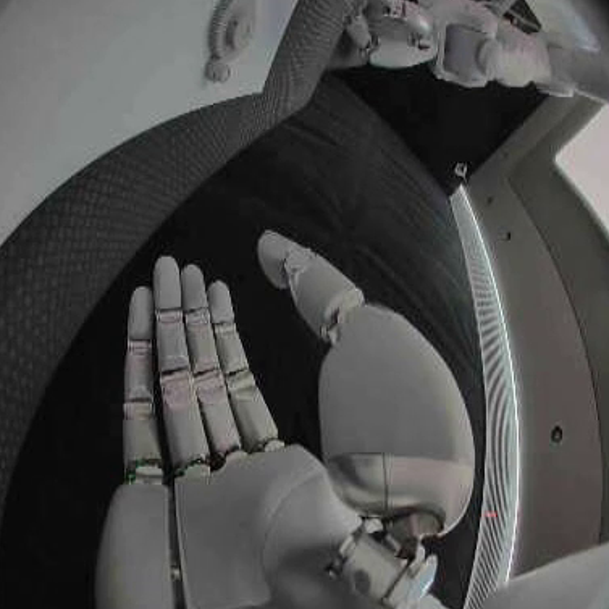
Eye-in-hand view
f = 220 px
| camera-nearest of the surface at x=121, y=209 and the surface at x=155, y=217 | the surface at x=121, y=209 |
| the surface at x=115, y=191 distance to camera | 0.14m |
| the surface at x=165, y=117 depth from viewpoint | 0.14m |
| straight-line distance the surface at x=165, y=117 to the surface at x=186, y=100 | 0.03m |
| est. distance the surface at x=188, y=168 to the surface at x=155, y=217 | 0.07m |
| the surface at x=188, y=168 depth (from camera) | 0.24m |
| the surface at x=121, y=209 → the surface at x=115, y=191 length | 0.02m |
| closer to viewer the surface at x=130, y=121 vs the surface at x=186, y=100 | the surface at x=130, y=121 |
